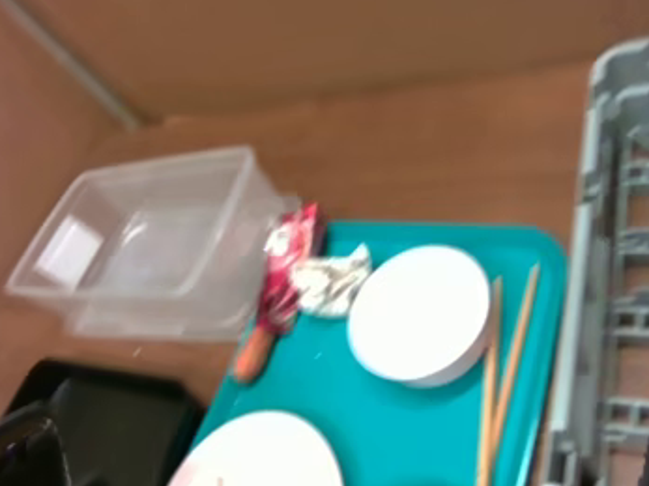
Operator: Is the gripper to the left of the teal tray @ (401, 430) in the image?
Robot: yes
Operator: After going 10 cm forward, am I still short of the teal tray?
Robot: yes
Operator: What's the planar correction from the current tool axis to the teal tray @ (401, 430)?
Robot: right by 3.8 cm / down by 27.6 cm
